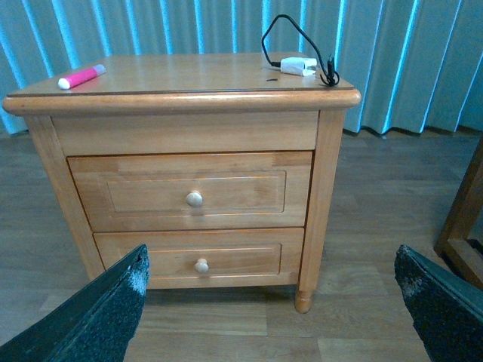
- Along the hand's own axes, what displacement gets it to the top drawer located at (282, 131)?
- right by 1.9 inches, down by 3.2 inches and forward by 13.2 inches
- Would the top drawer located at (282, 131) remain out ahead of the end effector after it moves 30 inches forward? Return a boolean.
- false
